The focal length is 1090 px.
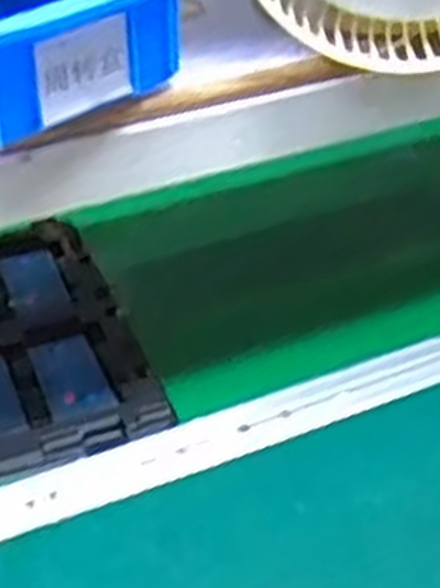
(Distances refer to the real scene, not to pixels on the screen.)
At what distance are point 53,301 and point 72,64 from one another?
30.3 centimetres

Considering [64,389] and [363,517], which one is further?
[64,389]

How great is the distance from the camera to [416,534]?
2.016ft

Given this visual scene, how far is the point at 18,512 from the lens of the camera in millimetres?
642

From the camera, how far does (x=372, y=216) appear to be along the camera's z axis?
1204 mm

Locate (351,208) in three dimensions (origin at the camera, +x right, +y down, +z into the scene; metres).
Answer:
(0.145, -0.094, 1.193)

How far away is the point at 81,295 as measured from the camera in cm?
80.2

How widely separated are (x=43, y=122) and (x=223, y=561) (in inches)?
10.20

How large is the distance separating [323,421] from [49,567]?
201mm

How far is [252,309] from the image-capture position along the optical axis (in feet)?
3.978

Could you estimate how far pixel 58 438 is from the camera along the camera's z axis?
68.0cm

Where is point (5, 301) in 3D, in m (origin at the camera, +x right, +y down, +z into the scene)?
(-0.157, 0.005, 0.804)

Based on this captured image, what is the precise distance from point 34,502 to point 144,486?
2.57 inches

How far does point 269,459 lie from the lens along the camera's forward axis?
673 mm

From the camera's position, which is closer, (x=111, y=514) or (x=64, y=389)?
(x=111, y=514)

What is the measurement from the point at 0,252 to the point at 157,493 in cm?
28.6

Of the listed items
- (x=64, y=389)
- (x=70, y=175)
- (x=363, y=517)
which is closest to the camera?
(x=70, y=175)

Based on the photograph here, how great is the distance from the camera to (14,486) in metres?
0.656

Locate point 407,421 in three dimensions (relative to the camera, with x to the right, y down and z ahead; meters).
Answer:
(0.120, 0.082, 0.695)

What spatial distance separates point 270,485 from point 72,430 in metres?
0.131

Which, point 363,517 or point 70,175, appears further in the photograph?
point 363,517

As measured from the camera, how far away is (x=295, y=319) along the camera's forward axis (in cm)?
123.0

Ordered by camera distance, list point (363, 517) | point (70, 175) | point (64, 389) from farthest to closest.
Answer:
point (64, 389) > point (363, 517) > point (70, 175)
